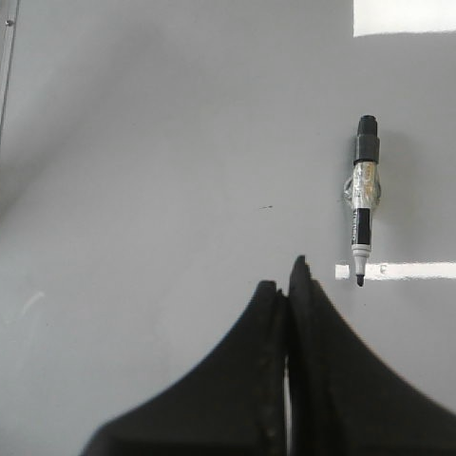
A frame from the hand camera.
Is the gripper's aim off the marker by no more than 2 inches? No.
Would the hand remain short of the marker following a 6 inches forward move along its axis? Yes.
